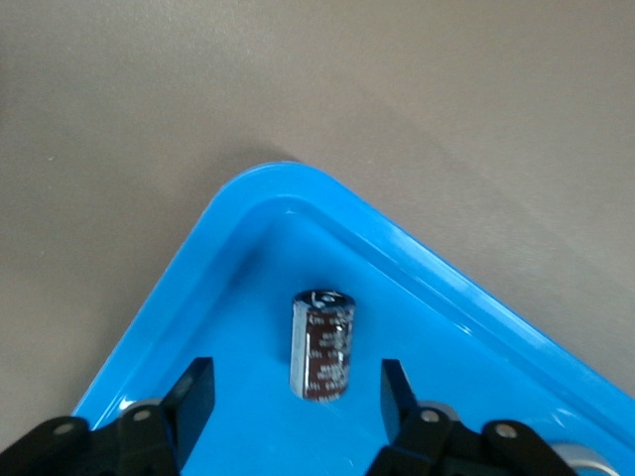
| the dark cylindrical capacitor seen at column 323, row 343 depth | 173 mm. |
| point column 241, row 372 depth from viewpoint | 207 mm. |
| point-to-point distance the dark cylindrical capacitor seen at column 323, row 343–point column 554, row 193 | 132 mm. |
